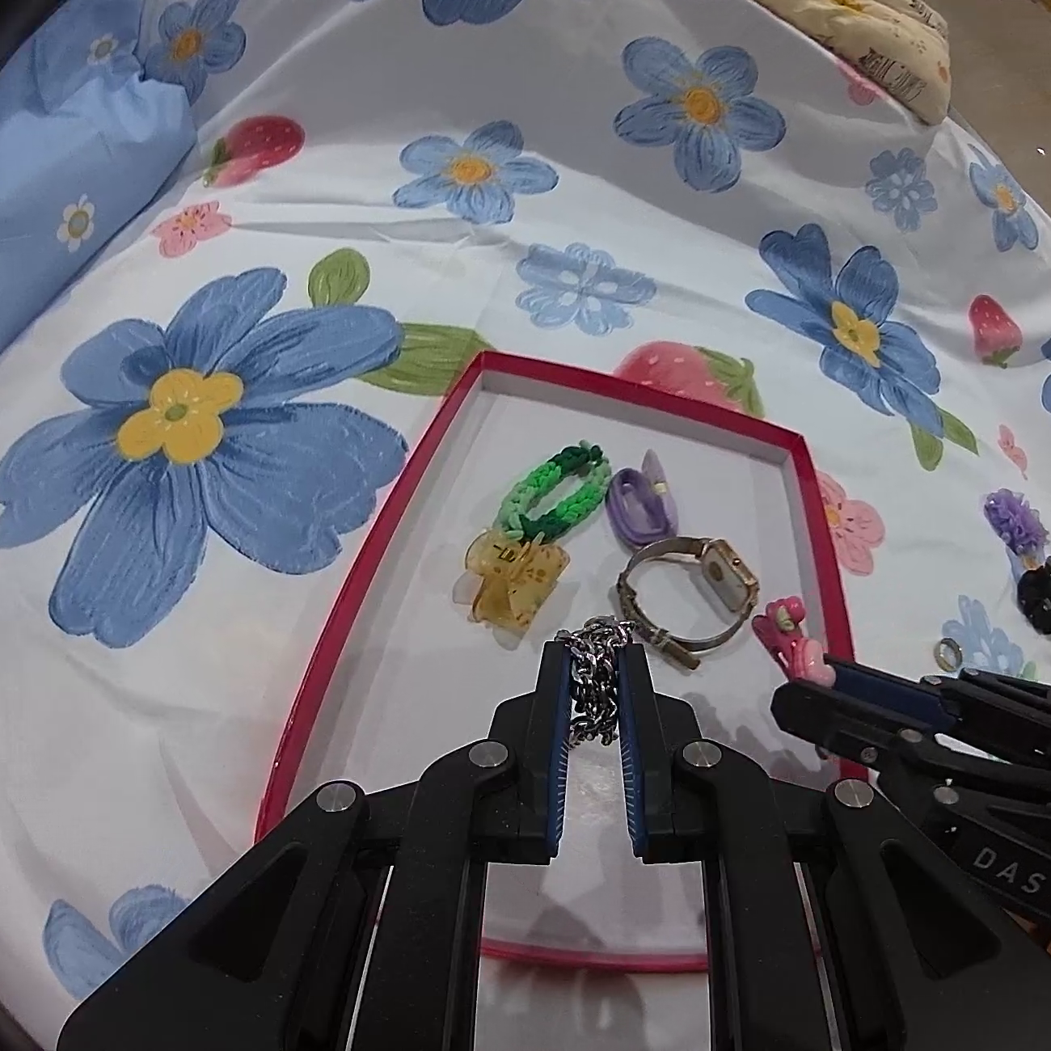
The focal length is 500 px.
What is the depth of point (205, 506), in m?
0.18
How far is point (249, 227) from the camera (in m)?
0.29
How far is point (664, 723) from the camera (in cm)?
9.0
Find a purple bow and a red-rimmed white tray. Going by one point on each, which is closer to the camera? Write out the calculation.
Purple bow: at (639, 501), depth ~ 25.4 cm
Red-rimmed white tray: at (405, 680), depth ~ 17.7 cm
Compare the depths: 17.7 < 25.4
Answer: red-rimmed white tray
